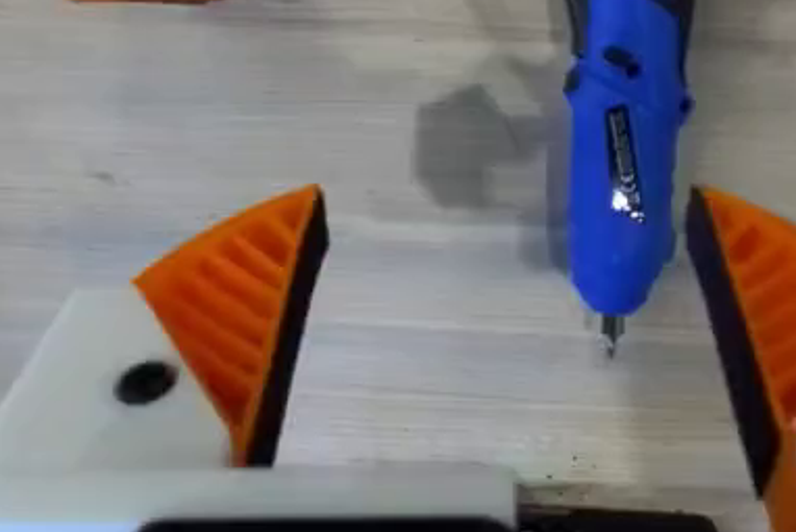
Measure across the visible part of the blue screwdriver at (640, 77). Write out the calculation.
Physical size ≈ 4.9 cm
Edge pixels: (568, 76), (684, 78)
Size in pixels = √((684 - 568)² + (78 - 76)²) = 116 px
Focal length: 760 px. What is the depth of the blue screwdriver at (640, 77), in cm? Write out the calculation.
Depth = focal length × physical size / size in pixels = 760 × 4.9 / 116 = 32.1 cm
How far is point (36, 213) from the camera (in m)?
0.381
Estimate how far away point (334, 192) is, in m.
0.372
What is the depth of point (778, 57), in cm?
35.0
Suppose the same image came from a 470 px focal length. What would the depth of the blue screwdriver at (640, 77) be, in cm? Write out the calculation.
Depth = focal length × physical size / size in pixels = 470 × 4.9 / 116 = 19.9 cm
